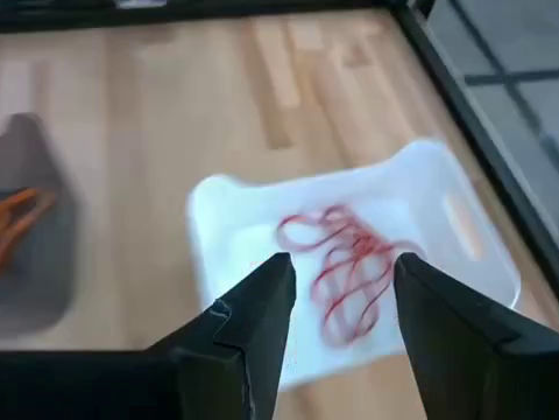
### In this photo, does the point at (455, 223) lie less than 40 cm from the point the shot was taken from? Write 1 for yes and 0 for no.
1

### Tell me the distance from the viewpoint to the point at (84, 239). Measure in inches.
12.5 in.

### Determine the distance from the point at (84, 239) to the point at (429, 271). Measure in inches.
11.8 in.

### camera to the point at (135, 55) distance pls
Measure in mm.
422 mm.

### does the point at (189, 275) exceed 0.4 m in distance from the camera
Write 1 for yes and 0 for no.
0

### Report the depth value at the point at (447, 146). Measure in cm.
38.6 cm.

